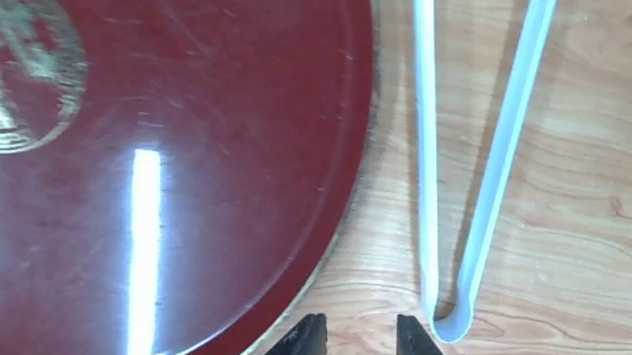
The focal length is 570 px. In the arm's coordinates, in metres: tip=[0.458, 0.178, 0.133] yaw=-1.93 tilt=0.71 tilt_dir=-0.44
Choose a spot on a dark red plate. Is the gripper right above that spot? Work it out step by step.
Dark red plate: pixel (99, 126)
Where the gripper would land: (351, 261)
Offset right in the picture ≈ -0.103 m
Offset up in the picture ≈ 0.058 m
Picture right, in the arm's axes = (cos(yaw), sin(yaw)) = (cos(-1.93), sin(-1.93)) = (-0.352, -0.936)
Picture up, in the arm's axes = (-sin(yaw), cos(yaw)) = (0.936, -0.352)
Move = offset right · picture right + offset up · picture up = -0.103 · (-0.352, -0.936) + 0.058 · (0.936, -0.352) = (0.091, 0.076) m
Goal = tip + move = (0.458, 0.178) + (0.091, 0.076) = (0.549, 0.254) m
Distance to move = √(0.091² + 0.076²) = 0.119 m
Lined up (within 0.02 m)? 0.119 ≥ 0.02, so no
